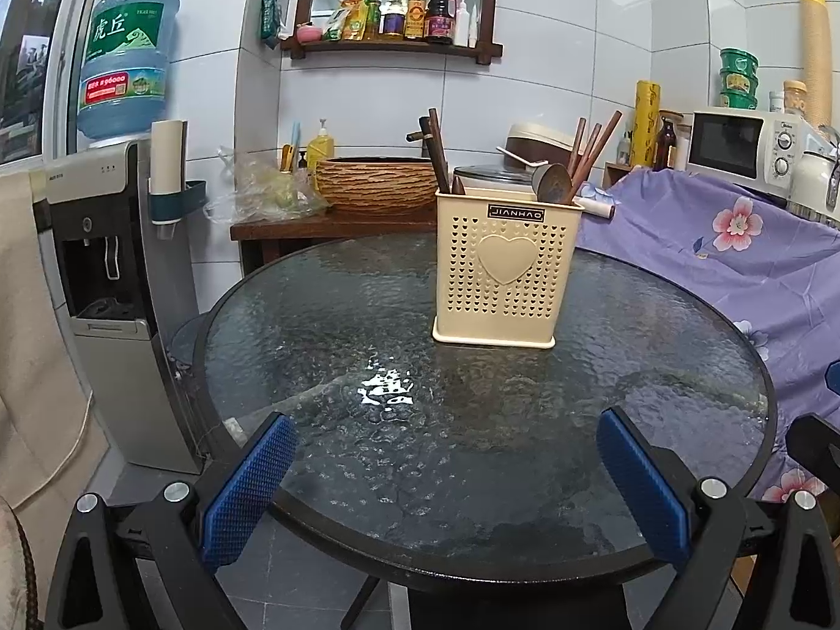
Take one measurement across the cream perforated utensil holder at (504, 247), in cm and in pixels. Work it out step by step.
True size ≈ 13.0 cm
Opposite edges: (437, 264), (568, 272)
Size in the image = sqrt((568 - 437)^2 + (272 - 264)^2) = 131 px
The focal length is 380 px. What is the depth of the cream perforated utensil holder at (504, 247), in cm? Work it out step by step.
Distance from the camera = focal length * true size / size in the image = 380 * 13.0 / 131 = 37.7 cm
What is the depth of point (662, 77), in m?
1.159
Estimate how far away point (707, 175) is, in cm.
93.7
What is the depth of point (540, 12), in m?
1.090
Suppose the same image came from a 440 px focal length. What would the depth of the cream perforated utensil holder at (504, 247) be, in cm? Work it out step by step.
Distance from the camera = focal length * true size / size in the image = 440 * 13.0 / 131 = 43.7 cm
